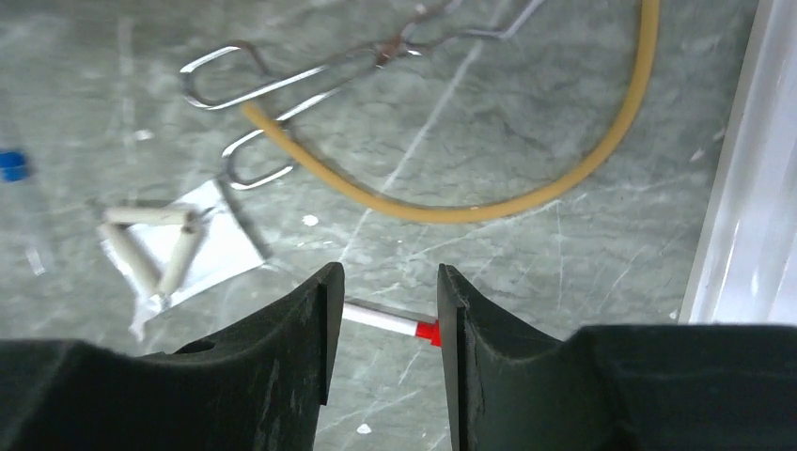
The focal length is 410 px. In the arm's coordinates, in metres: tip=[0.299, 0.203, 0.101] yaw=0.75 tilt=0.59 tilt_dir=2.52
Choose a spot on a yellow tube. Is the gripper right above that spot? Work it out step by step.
Yellow tube: pixel (461, 215)
Going straight down, the gripper lands at: (417, 211)
Error right in the image ≈ 0.026 m
Error up in the image ≈ -0.002 m
Image right, in the arm's axes = (cos(yaw), sin(yaw)) = (cos(0.75), sin(0.75)) = (0.732, 0.682)
Image up, in the arm's axes = (-sin(yaw), cos(yaw)) = (-0.682, 0.732)
Move = error right * image right + error up * image up = 0.026 * (0.732, 0.682) + (-0.002) * (-0.682, 0.732) = (0.020, 0.016) m
Goal = tip + move = (0.299, 0.203) + (0.020, 0.016) = (0.319, 0.219) m
Distance to move = sqrt(0.020^2 + 0.016^2) = 0.026 m
Lined up (within 0.02 m)? 0.026 >= 0.02, so no
